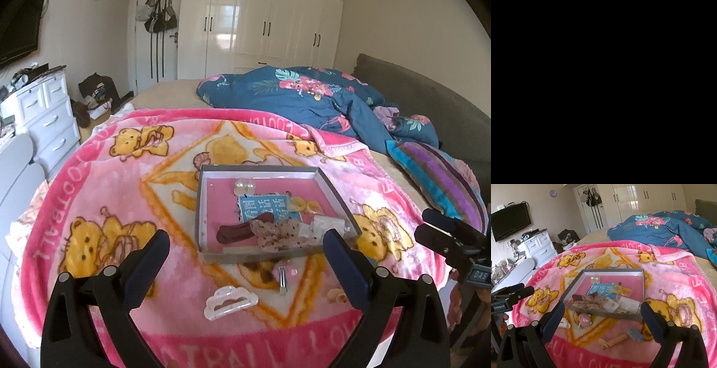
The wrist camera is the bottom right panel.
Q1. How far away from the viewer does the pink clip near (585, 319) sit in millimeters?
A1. Somewhere near 274 millimeters.

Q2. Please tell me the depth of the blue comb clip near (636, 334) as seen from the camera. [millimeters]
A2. 206 millimeters, roughly.

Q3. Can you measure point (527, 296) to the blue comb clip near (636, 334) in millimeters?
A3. I get 260 millimeters.

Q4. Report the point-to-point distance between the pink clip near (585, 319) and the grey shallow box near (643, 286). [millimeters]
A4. Approximately 235 millimeters.

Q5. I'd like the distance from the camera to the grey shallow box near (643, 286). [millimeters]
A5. Estimated at 347 millimeters.

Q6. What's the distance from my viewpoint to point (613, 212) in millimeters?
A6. Its depth is about 2267 millimeters.

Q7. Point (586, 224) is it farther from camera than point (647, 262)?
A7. Yes

